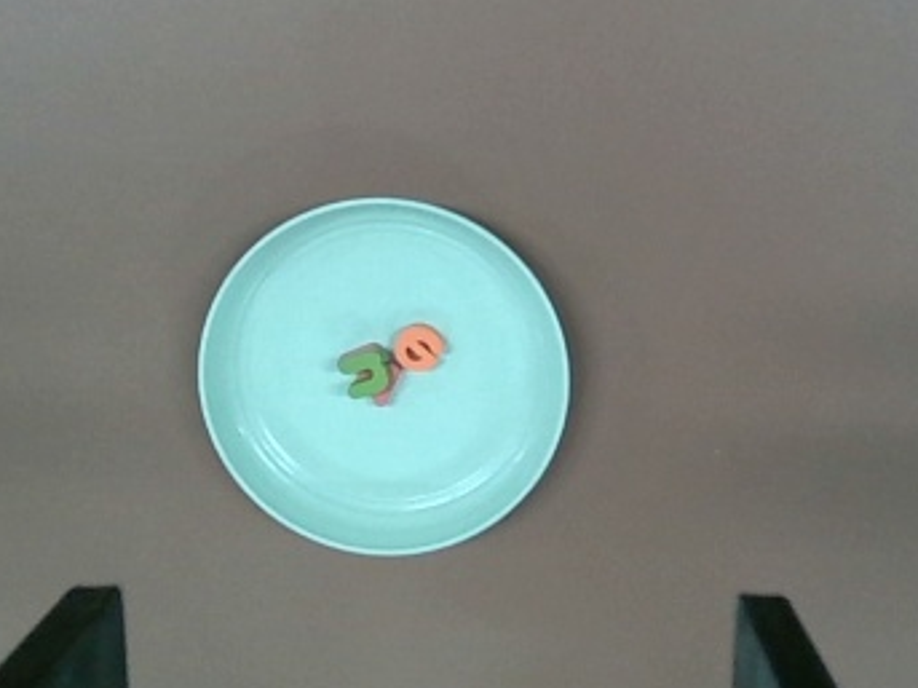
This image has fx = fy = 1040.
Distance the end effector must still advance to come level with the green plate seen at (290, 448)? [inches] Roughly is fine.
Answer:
Roughly 16 inches.
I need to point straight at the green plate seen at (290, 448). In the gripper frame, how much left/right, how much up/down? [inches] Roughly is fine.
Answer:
4 inches left, then 4 inches down.
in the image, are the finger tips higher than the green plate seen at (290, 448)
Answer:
No.
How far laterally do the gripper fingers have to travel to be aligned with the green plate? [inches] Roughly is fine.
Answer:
4 inches left.
